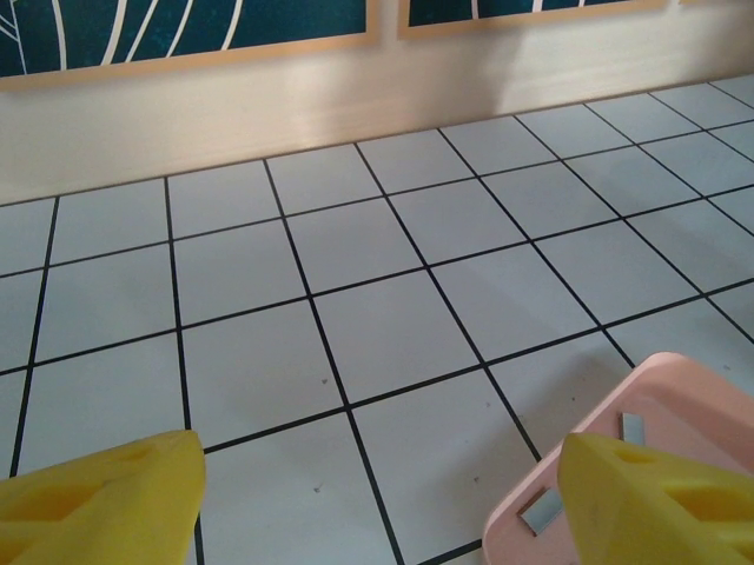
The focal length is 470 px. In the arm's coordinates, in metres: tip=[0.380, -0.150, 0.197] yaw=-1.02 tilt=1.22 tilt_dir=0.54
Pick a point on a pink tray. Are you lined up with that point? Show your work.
Pink tray: pixel (695, 399)
Going straight down, the gripper lands: below the picture
Gap right in the picture ≈ 0.199 m
Gap up in the picture ≈ 0.108 m
Picture right, in the arm's axes = (cos(yaw), sin(yaw)) = (cos(-1.02), sin(-1.02)) = (0.523, -0.852)
Picture up, in the arm's axes = (-sin(yaw), cos(yaw)) = (0.852, 0.523)
Move = gap right × picture right + gap up × picture up = 0.199 × (0.523, -0.852) + 0.108 × (0.852, 0.523) = (0.196, -0.113) m
Target = tip + move = (0.380, -0.150) + (0.196, -0.113) = (0.576, -0.263) m
Length of the move = √(0.196² + (-0.113)²) = 0.226 m
Lined up (within 0.02 m)? 0.226 ≥ 0.02, so no
